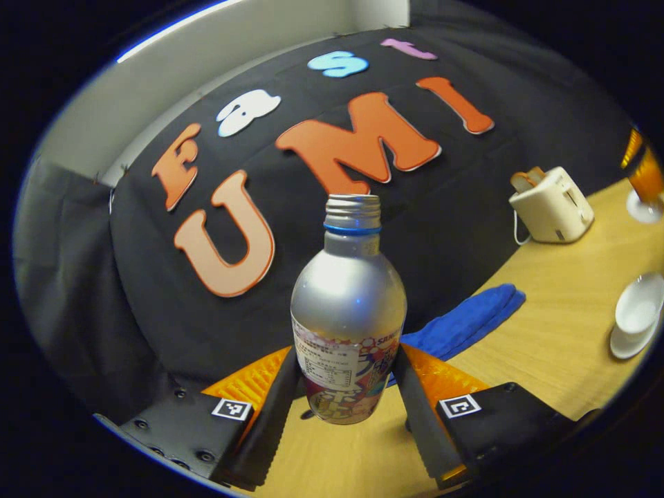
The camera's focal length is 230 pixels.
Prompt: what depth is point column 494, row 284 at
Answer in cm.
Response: around 34.9 centimeters

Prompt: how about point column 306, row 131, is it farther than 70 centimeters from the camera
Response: no

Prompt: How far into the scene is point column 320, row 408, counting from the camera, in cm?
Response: around 10.1 centimeters

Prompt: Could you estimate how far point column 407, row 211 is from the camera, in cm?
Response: around 38.5 centimeters

